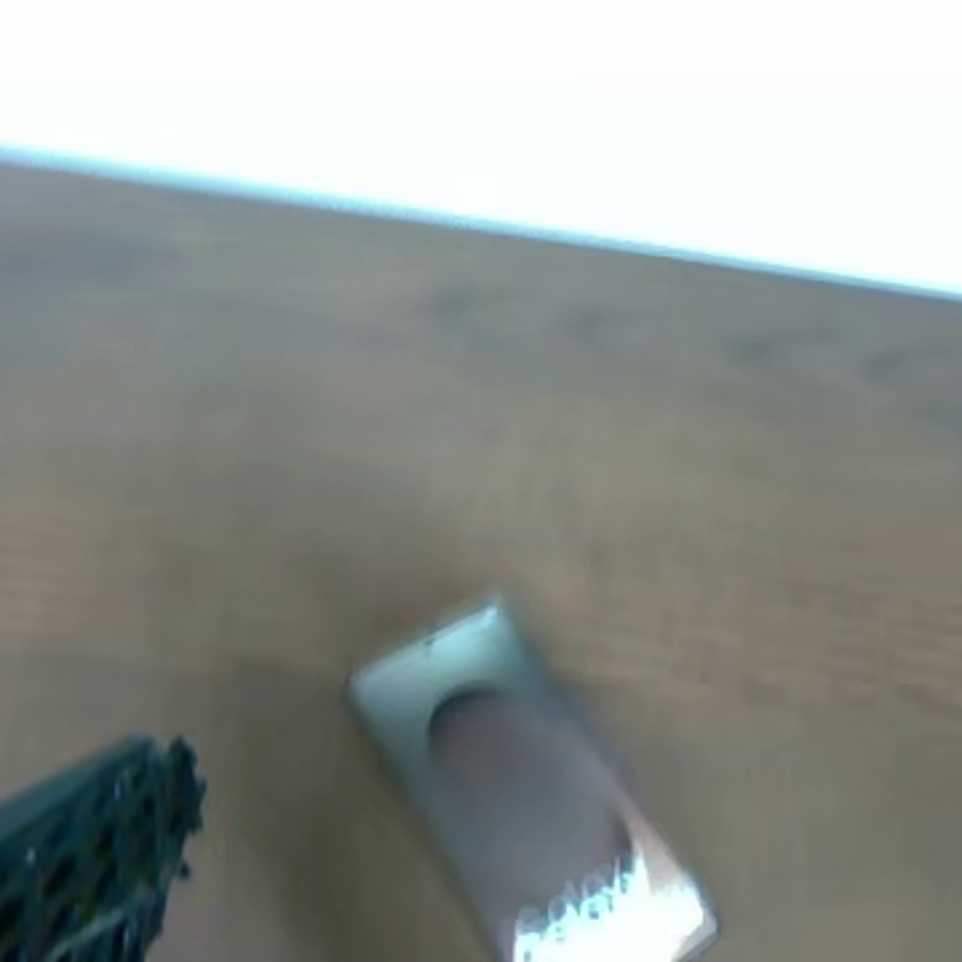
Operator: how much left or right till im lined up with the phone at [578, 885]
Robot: 0.4 centimetres to the left
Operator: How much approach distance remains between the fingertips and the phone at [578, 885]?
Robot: 15.1 centimetres
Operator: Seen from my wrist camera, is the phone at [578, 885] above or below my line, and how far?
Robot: 20.2 centimetres down
